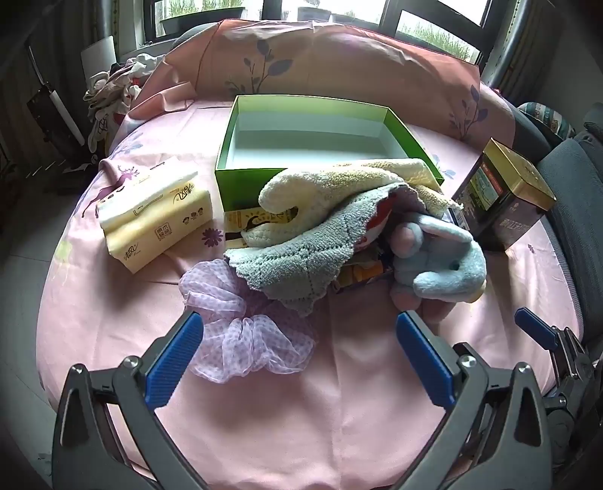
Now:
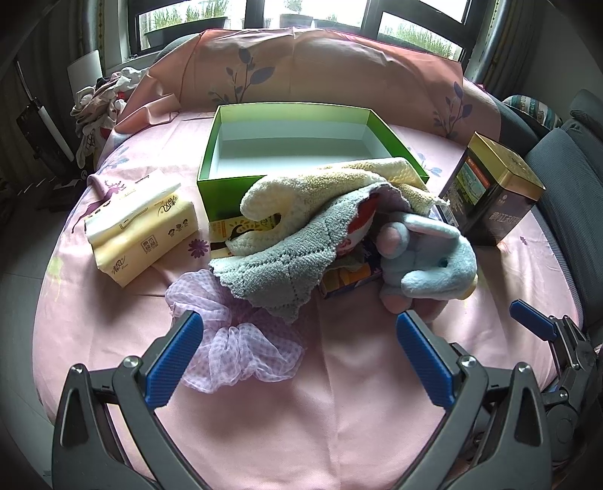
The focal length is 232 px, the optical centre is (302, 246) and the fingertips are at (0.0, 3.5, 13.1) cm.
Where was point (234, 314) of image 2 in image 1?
[248, 305]
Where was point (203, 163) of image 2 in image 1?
[221, 152]
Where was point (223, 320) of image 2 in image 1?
[238, 311]
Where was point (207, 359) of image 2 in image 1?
[220, 349]
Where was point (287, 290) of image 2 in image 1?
[304, 284]
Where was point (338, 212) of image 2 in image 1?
[357, 210]
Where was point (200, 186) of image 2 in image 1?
[217, 175]
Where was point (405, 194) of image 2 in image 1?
[421, 195]
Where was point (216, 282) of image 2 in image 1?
[231, 273]
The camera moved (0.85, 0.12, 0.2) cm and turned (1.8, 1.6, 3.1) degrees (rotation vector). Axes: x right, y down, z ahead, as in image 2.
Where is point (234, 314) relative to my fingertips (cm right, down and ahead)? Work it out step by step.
Match in image 1: (248, 305)
Lens distortion: too large to triangulate
Depth by eye ≈ 16.7 cm
Right of the camera ≈ -5.2 cm
Down from the camera ≈ 5.2 cm
Offset = (right, down, depth) - fingertips = (-5.2, 5.2, 16.7) - (0.0, 3.5, 13.1) = (-5.2, 1.7, 3.6) cm
Between the fingers? no
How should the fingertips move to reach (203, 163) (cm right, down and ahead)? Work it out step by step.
Match in image 1: (221, 152)
Lens distortion: too large to triangulate
Depth by eye ≈ 22.3 cm
Right of the camera ≈ -10.7 cm
Down from the camera ≈ -9.0 cm
Offset = (right, down, depth) - fingertips = (-10.7, -9.0, 22.3) - (0.0, 3.5, 13.1) = (-10.7, -12.5, 9.2) cm
Between the fingers? no
